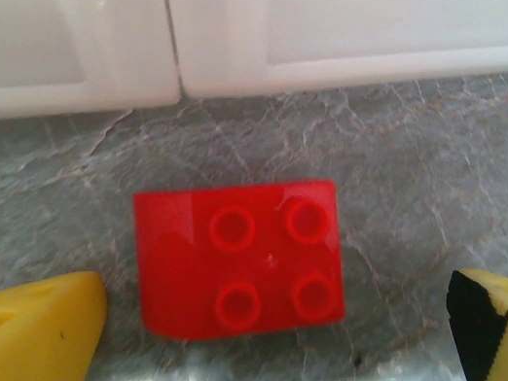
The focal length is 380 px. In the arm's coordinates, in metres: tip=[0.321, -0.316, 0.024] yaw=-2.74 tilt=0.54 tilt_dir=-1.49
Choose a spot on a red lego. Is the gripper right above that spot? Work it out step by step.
Red lego: pixel (236, 257)
Going straight down, the gripper lands at: (270, 291)
Gap right in the picture ≈ -0.009 m
Gap up in the picture ≈ 0.012 m
Picture right, in the arm's axes = (cos(yaw), sin(yaw)) = (cos(-2.74), sin(-2.74)) = (-0.920, -0.391)
Picture up, in the arm's axes = (-sin(yaw), cos(yaw)) = (0.391, -0.920)
Move = gap right × picture right + gap up × picture up = -0.009 × (-0.920, -0.391) + 0.012 × (0.391, -0.920) = (0.013, -0.008) m
Goal = tip + move = (0.321, -0.316) + (0.013, -0.008) = (0.334, -0.324) m
Distance to move = √(0.013² + (-0.008)²) = 0.015 m
Lined up (within 0.02 m)? 0.015 < 0.02, so yes
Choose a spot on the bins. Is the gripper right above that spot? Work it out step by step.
Bins: pixel (367, 3)
Going straight down, the gripper lands at: (270, 291)
Gap right in the picture ≈ 0.012 m
Gap up in the picture ≈ 0.058 m
Picture right, in the arm's axes = (cos(yaw), sin(yaw)) = (cos(-2.74), sin(-2.74)) = (-0.920, -0.391)
Picture up, in the arm's axes = (-sin(yaw), cos(yaw)) = (0.391, -0.920)
Move = gap right × picture right + gap up × picture up = 0.012 × (-0.920, -0.391) + 0.058 × (0.391, -0.920) = (0.012, -0.058) m
Goal = tip + move = (0.321, -0.316) + (0.012, -0.058) = (0.333, -0.374) m
Distance to move = √(0.012² + (-0.058)²) = 0.059 m
Lined up (within 0.02 m)? 0.059 ≥ 0.02, so no
